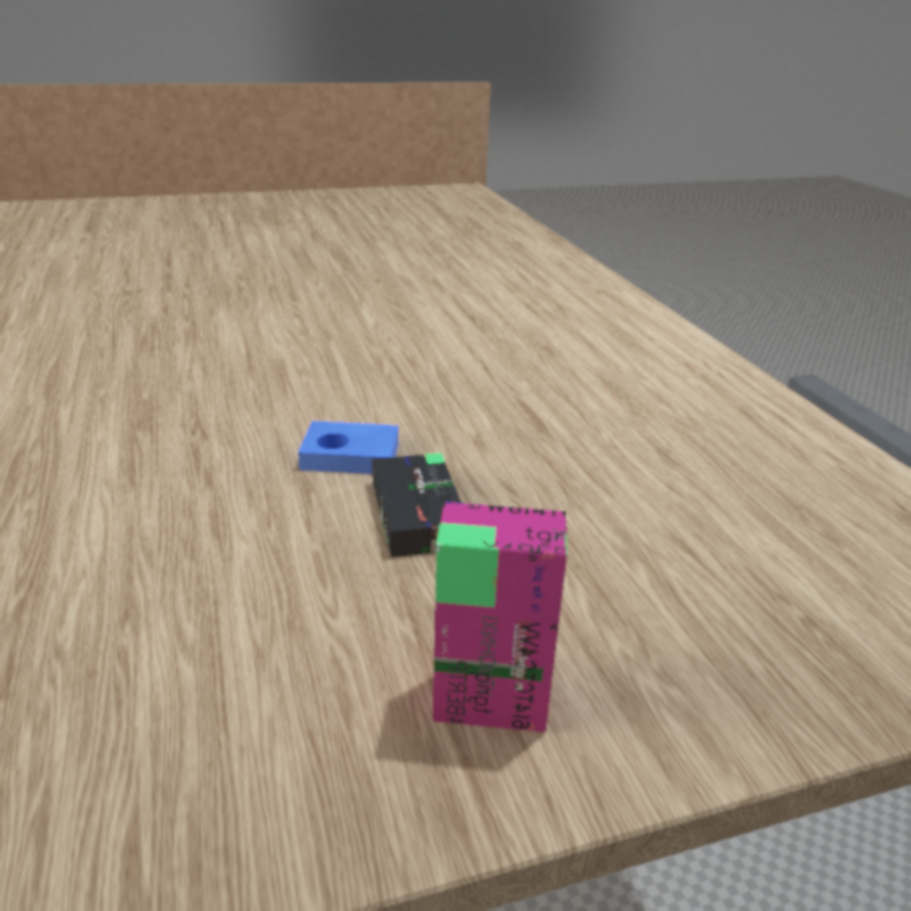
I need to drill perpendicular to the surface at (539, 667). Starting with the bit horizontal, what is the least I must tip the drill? 0 deg
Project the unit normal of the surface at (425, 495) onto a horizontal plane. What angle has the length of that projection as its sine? 0 deg
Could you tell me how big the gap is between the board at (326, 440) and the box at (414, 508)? 0.01 metres
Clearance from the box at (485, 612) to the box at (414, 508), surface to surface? 0.12 metres
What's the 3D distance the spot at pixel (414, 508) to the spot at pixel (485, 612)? 0.20 metres
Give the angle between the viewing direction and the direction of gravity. 60 deg
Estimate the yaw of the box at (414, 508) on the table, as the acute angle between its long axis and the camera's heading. 13 deg
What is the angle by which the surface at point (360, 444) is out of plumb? 90 deg
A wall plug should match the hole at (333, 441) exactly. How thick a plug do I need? 0.03 metres
